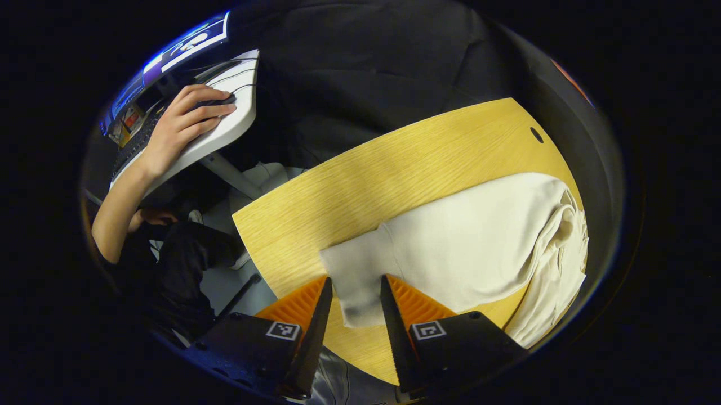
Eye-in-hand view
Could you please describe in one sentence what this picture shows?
A wide-angle view shows a two-fingered gripper over a wood-grain table with cream-coloured cloth on it, while a person sits at a desk with a screen on the left.
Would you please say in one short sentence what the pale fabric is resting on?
The pale fabric is resting on a yellow wood-grain tabletop.
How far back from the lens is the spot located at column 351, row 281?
144 mm.
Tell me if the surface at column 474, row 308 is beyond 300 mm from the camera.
No.
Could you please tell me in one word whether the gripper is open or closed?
Open
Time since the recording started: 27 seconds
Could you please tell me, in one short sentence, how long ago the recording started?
The recording started 27 seconds ago.
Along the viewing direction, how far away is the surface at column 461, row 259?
151 mm.
